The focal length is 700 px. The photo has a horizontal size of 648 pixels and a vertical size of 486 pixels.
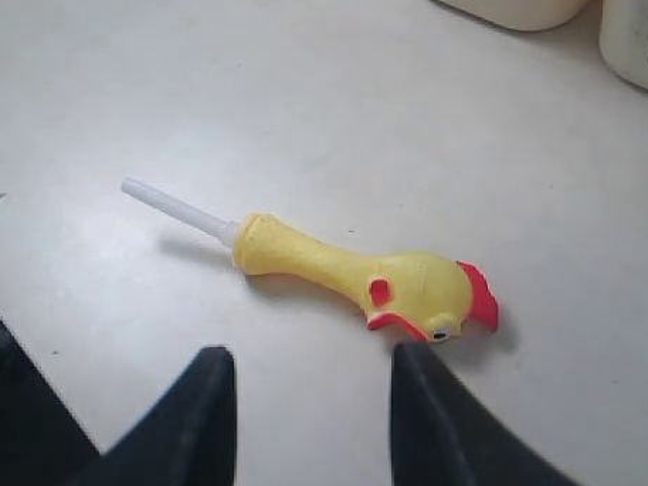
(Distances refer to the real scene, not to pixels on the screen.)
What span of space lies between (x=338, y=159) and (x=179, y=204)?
0.120m

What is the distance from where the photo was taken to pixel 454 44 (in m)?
0.569

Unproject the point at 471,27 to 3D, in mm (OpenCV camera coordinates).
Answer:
(123, -180, 578)

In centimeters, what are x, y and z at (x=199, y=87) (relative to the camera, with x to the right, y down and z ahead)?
(-10.5, -13.2, 58.3)

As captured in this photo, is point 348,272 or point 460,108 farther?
point 460,108

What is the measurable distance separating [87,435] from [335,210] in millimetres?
211

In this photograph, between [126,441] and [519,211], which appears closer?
[126,441]

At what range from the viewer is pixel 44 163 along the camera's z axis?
554 millimetres

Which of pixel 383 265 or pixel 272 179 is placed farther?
pixel 272 179

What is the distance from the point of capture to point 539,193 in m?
0.470

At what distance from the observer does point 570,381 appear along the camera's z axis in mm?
393

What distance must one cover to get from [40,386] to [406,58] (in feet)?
1.221

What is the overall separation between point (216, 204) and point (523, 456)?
1.428 feet

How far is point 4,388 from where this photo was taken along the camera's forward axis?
1.754 ft

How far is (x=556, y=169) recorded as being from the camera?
0.480 meters

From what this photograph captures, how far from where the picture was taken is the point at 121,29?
0.646 meters

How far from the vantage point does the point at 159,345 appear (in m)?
0.443

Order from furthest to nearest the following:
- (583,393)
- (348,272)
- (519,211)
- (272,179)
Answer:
(272,179)
(519,211)
(348,272)
(583,393)

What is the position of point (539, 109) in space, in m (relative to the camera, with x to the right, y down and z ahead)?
(0.158, -0.098, 0.514)

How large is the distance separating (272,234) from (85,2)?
397 mm

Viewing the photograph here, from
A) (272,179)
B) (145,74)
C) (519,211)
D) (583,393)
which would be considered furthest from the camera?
(145,74)

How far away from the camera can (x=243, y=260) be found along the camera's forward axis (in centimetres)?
43.8

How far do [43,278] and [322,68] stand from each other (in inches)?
10.72
